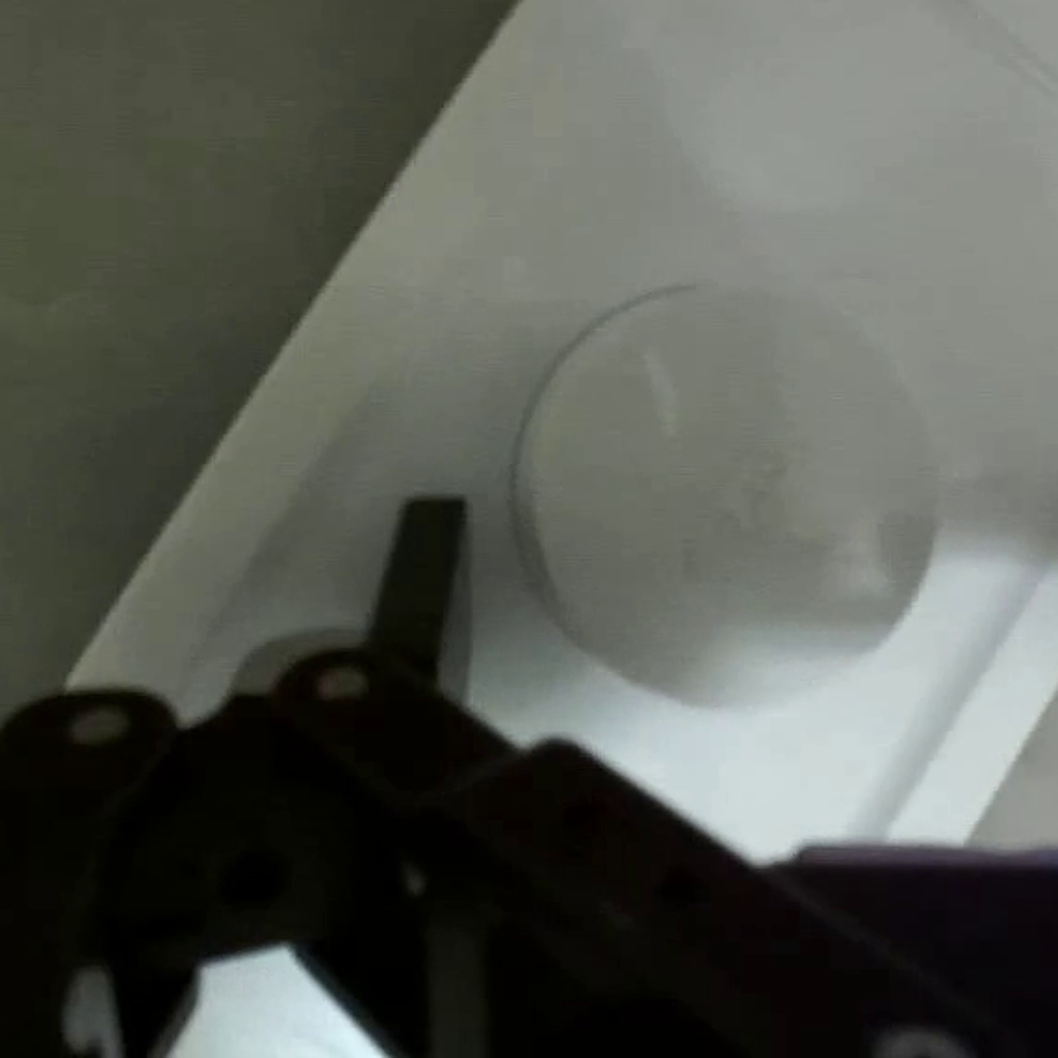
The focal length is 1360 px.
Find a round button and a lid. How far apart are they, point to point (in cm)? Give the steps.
Round button: at (732, 492), depth ≈ 18.3 cm
Lid: at (891, 110), depth ≈ 18.6 cm
Difference across the image ≈ 5.7 cm
Depth difference = 18.6 - 18.3 = 0.3 cm
Straight-line distance = √(difference across the image² + depth difference²) = √(5.7² + 0.3²) = 5.7 cm
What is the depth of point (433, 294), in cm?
17.5
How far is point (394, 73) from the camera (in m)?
0.19
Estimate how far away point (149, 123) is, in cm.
18.3
